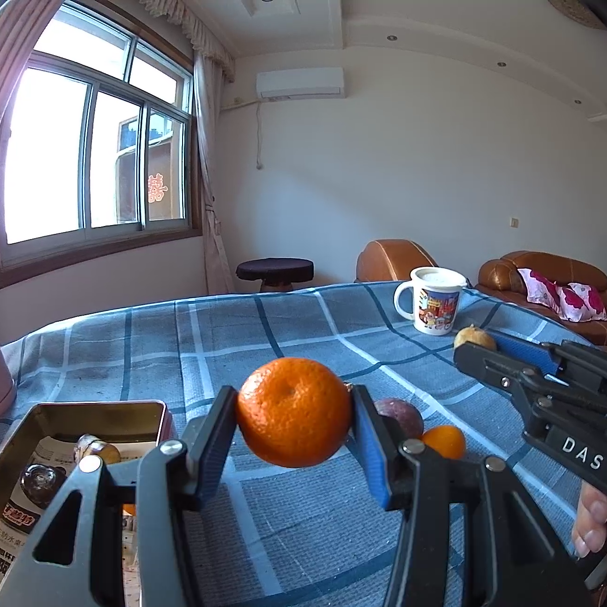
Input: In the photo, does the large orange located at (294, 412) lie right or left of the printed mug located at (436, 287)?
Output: left
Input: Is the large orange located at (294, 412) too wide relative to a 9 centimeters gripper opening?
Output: no
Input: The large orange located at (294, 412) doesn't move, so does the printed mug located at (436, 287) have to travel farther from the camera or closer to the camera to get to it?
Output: closer
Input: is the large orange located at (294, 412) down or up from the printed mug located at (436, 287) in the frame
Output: down
